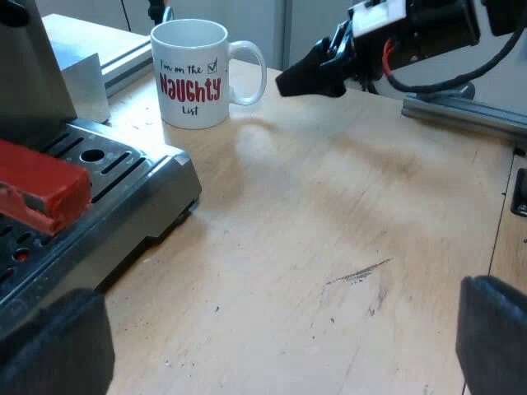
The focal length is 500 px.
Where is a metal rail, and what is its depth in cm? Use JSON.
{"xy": [465, 111], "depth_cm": 58.0}
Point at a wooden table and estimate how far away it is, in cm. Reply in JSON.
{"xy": [329, 230], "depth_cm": 44.3}
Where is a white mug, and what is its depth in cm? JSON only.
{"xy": [191, 74], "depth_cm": 51.5}
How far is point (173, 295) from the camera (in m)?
0.379
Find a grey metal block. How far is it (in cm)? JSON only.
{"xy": [82, 82], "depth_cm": 51.2}
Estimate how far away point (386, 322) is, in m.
0.367
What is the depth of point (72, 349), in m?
0.102
